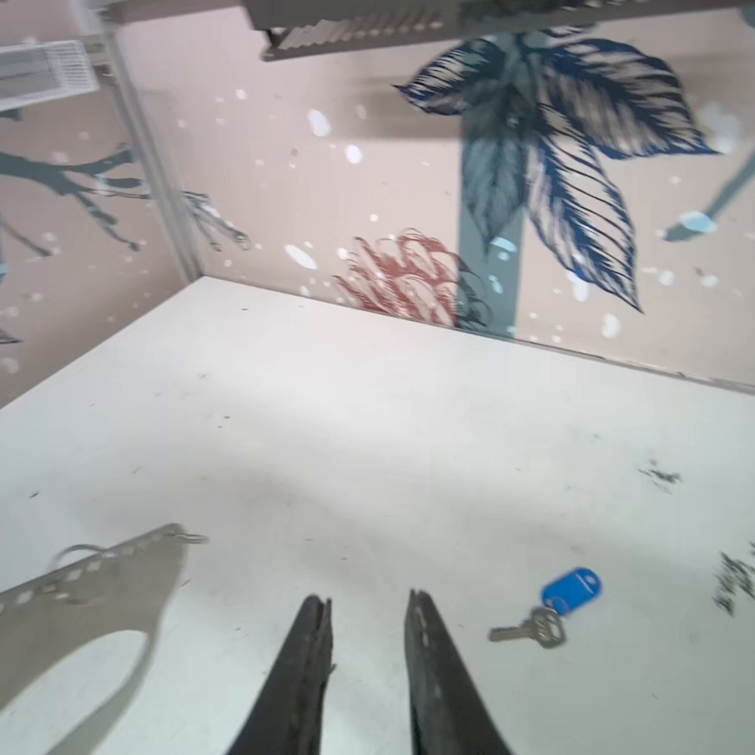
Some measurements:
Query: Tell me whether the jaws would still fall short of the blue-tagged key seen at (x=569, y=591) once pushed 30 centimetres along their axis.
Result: Nope.
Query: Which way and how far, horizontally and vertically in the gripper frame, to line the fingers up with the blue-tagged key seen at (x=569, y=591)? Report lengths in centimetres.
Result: 15.5 centimetres to the right / 19.8 centimetres down.
